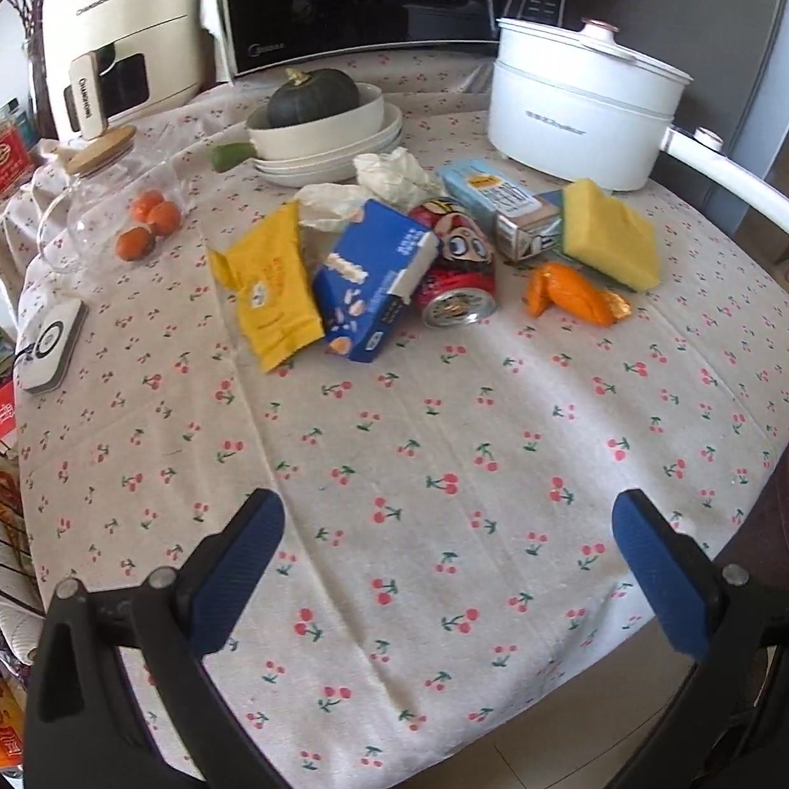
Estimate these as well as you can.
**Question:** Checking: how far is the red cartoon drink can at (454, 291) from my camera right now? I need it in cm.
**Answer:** It's roughly 22.7 cm from the lens.

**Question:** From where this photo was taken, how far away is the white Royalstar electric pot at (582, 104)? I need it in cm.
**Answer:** The white Royalstar electric pot at (582, 104) sits about 29.7 cm away.

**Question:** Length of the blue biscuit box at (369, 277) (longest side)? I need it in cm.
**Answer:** Probably 9.0 cm.

